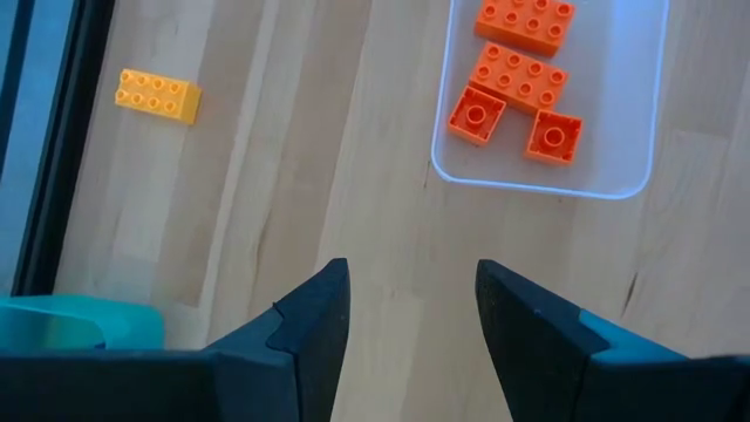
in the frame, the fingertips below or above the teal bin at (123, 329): above
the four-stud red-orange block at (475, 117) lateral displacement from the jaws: 62 mm right
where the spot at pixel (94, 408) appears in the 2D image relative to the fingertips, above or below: below
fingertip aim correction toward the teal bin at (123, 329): 200 mm left, 120 mm down
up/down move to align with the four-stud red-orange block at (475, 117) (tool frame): 27 mm up
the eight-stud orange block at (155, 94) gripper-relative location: 200 mm left, 43 mm up, 238 mm forward
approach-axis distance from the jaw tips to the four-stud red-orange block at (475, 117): 194 mm
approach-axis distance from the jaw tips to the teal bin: 136 mm
